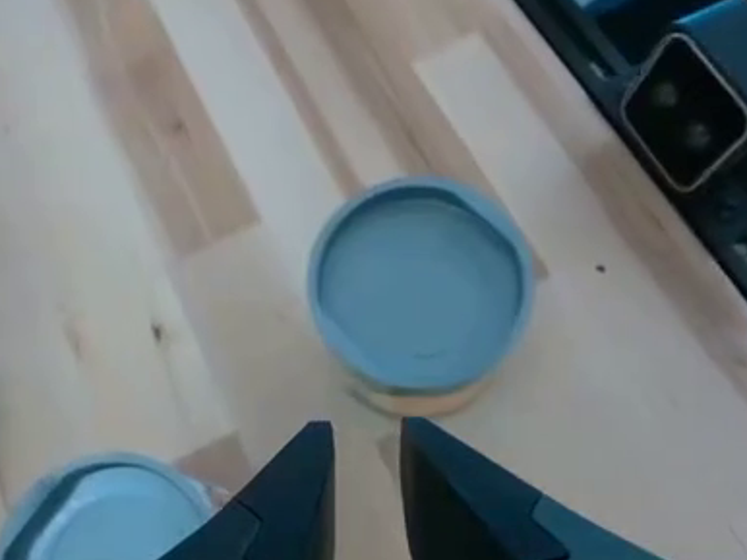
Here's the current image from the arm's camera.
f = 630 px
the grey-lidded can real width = 64 mm
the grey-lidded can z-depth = 186 mm
